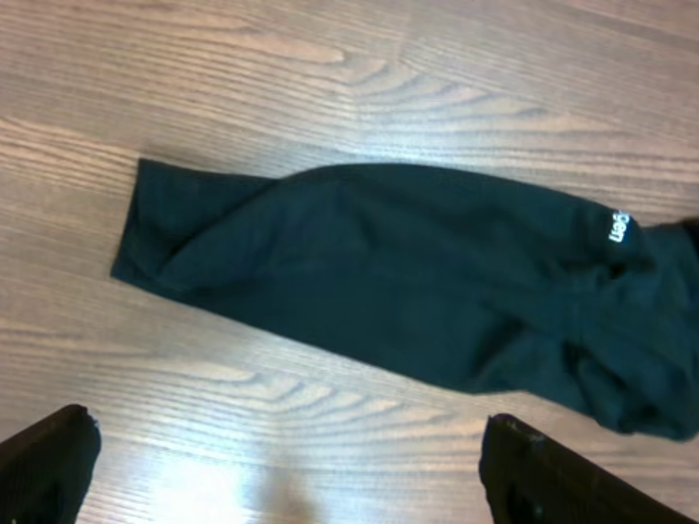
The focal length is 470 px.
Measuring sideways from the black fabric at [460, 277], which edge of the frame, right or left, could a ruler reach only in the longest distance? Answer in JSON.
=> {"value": "left"}
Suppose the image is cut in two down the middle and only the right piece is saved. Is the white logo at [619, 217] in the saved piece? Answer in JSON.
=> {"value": "yes"}
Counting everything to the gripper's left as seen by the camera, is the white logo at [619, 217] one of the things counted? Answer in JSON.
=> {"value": "no"}
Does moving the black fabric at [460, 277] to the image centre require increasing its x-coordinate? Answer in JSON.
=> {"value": "no"}
